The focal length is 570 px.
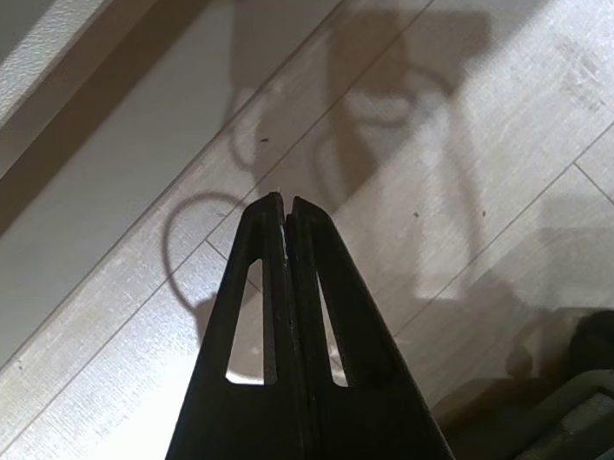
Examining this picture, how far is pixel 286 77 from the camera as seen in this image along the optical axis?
1.712 ft

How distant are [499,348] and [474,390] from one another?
48mm

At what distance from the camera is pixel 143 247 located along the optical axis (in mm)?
525

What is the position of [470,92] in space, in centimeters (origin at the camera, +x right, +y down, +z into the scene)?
(14.6, -12.6, 53.9)

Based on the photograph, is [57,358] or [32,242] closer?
[32,242]

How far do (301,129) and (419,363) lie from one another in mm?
254

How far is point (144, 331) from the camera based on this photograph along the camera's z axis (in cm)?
53.4

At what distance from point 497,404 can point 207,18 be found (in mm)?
450

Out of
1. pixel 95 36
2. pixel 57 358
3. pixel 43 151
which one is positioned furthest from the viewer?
pixel 57 358

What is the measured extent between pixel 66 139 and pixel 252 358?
0.270 metres

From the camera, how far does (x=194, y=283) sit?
534 mm

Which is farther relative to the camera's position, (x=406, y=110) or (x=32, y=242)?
(x=406, y=110)

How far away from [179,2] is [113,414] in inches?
15.28

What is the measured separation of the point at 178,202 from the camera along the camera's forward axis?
52.4 cm

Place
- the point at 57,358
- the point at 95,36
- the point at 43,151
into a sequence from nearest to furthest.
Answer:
1. the point at 95,36
2. the point at 43,151
3. the point at 57,358

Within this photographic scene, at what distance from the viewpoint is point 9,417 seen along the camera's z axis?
1.731 feet

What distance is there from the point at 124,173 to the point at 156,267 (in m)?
0.120

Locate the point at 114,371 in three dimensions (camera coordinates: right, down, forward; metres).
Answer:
(-0.190, 0.140, 0.534)

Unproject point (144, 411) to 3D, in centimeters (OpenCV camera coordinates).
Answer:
(-16.1, 18.1, 54.2)

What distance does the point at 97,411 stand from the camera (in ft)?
1.762

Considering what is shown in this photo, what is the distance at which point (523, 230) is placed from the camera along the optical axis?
0.560 meters

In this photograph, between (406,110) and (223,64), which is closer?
(223,64)

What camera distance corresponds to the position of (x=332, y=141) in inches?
20.96
